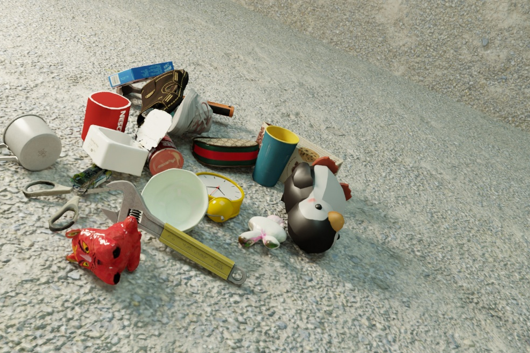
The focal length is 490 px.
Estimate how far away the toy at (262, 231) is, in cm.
91.6
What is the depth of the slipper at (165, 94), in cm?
116.5
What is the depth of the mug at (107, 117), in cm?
104.5
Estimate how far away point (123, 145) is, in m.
0.903
